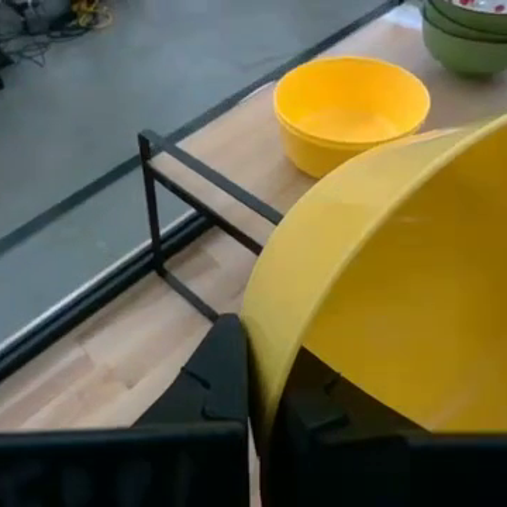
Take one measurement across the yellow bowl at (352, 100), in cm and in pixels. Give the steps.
Physical size ≈ 12.1 cm
Opposite edges: (282, 135), (410, 73)
Apparent size = √((410 − 282)² + (135 − 73)²) = 142 px
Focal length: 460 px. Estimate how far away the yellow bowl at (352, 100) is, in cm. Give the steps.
Distance from the camera = focal length × physical size / apparent size = 460 × 12.1 / 142 = 39.2 cm
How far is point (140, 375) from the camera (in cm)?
45.1
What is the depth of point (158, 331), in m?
0.480
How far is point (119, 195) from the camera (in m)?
1.952
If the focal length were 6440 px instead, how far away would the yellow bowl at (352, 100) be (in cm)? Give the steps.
Distance from the camera = focal length × physical size / apparent size = 6440 × 12.1 / 142 = 548.8 cm
